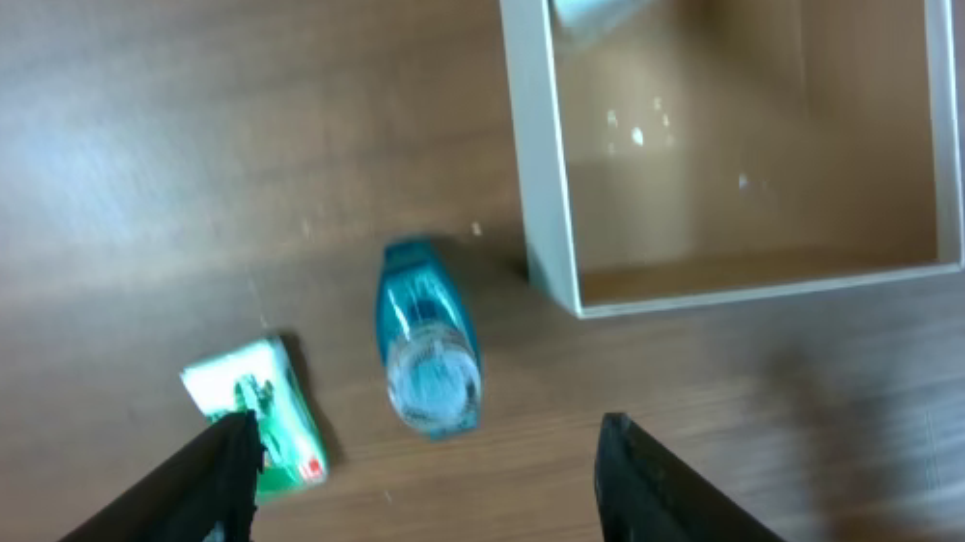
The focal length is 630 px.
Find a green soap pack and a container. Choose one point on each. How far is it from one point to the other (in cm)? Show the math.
Green soap pack: at (244, 380), depth ≈ 35.4 cm
Container: at (736, 134), depth ≈ 38.2 cm
Difference across the image ≈ 32.6 cm
Depth difference = 38.2 - 35.4 = 2.8 cm
Straight-line distance = √(difference across the image² + depth difference²) = √(32.6² + 2.8²) = 32.7 cm
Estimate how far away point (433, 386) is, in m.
0.21
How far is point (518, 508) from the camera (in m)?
0.40
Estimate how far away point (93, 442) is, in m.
0.39
